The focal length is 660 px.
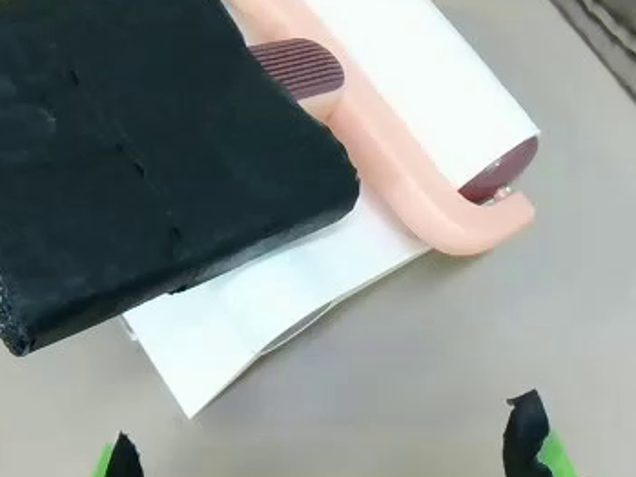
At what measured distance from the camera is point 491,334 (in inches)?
9.15

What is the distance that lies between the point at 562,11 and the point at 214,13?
0.160 metres

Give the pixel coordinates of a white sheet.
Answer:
(223, 317)

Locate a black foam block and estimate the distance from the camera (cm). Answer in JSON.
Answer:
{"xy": [115, 146], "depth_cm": 12.3}

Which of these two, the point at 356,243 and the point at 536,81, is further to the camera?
the point at 536,81

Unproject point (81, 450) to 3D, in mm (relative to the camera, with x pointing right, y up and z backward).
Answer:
(-94, -85, -241)

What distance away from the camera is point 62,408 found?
24.4 cm

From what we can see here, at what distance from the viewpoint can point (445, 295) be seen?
0.236 meters

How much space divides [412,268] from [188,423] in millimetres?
102

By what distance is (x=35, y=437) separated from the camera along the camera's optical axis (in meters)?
0.244

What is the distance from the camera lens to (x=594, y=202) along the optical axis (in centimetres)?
23.5

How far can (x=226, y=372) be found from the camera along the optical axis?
0.204 meters

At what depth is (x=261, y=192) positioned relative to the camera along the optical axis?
13.5 cm

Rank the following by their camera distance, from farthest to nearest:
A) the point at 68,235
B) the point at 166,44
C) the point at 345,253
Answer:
the point at 345,253 → the point at 166,44 → the point at 68,235

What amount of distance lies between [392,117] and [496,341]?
0.318 feet

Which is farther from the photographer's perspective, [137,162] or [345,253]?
[345,253]

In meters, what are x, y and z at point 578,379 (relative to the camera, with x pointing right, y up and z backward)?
(0.097, -0.051, -0.227)

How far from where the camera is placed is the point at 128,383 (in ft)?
0.796

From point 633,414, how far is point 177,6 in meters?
0.208
